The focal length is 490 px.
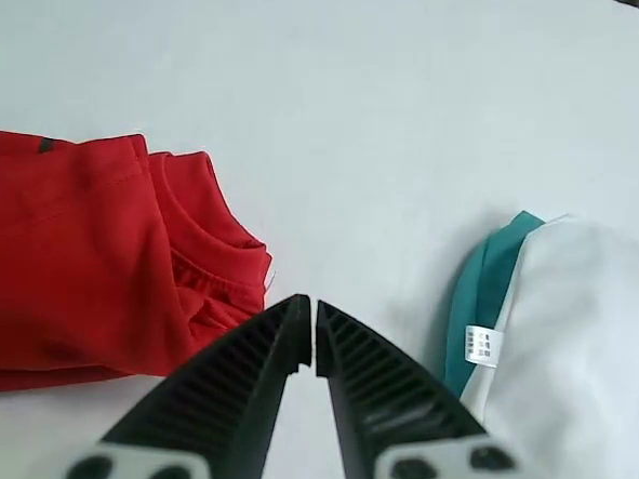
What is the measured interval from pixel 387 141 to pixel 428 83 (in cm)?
5.3

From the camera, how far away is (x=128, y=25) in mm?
266

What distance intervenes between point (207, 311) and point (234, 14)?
181 mm

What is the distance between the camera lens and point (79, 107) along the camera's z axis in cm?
24.3

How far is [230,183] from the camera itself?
0.797ft

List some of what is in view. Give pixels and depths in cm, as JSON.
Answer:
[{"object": "small white tag", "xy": [478, 345], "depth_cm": 18.8}, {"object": "teal collar", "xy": [478, 296], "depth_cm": 22.7}, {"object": "white shirt", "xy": [586, 341], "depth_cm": 19.0}]

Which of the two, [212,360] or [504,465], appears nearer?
[504,465]

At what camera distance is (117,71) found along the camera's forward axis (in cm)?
25.4

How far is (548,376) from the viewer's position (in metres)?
0.182

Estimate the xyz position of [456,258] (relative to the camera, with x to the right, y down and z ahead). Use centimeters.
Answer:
(7.2, 1.0, 25.2)

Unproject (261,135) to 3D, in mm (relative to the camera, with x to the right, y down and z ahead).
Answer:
(-30, -54, 257)

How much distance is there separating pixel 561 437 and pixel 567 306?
5.2cm

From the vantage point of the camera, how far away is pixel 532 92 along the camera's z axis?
12.09 inches

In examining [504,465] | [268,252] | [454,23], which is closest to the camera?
[504,465]

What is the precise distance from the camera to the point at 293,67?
278 millimetres

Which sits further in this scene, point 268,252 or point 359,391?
point 268,252

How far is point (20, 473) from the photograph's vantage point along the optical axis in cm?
18.2

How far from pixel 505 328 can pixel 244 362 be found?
0.427ft
